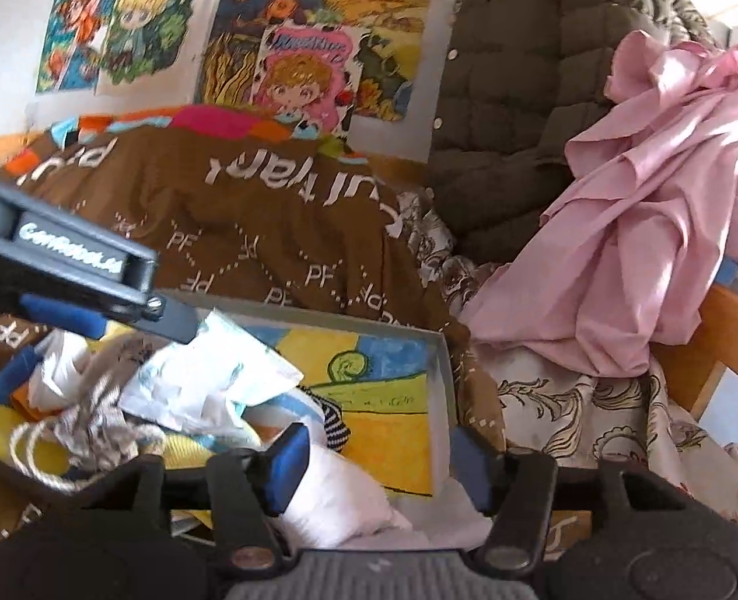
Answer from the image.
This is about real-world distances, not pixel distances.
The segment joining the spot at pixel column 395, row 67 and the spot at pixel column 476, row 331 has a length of 31.7 in.
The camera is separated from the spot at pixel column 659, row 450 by 8.0 in.
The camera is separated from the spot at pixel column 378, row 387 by 14.6 in.
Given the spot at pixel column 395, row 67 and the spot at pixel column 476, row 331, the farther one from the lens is the spot at pixel column 395, row 67.
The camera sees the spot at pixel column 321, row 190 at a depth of 22.0 in.
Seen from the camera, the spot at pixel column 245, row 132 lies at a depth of 25.0 in.
